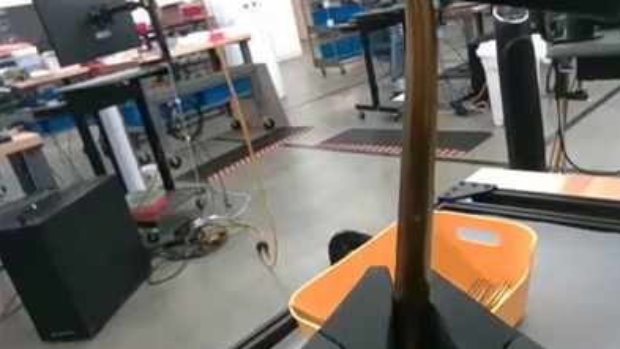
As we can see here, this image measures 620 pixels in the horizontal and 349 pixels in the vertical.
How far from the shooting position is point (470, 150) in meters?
3.65

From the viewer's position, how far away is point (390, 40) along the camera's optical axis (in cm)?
538.2

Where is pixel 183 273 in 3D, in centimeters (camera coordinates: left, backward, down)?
(65.8, -273.9, 52.6)

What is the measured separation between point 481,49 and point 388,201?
181.5 cm

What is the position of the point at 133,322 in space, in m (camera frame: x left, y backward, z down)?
(0.794, -2.355, 0.673)

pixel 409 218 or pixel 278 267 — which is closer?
pixel 409 218

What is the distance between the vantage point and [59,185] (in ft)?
9.02

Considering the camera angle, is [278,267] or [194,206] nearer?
[278,267]

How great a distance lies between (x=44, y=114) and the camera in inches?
122.16

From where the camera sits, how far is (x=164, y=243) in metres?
3.12

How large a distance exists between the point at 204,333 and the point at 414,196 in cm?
221.7

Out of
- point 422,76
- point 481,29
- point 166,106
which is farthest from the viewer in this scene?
point 481,29

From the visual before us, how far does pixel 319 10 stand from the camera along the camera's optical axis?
5.94m

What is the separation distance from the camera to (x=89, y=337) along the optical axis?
2.29m

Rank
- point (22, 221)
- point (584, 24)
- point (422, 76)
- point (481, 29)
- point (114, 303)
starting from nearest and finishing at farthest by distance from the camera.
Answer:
point (422, 76), point (584, 24), point (22, 221), point (114, 303), point (481, 29)

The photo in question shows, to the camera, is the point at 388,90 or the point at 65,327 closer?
the point at 65,327

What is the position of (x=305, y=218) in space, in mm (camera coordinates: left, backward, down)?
(22, -3143, 273)

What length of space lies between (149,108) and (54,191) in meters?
1.11

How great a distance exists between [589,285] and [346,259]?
234mm

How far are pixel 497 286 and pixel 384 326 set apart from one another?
17.95 inches

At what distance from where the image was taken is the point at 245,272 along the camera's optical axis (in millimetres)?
2603

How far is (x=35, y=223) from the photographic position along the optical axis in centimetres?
216.5

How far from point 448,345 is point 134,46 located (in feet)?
11.98
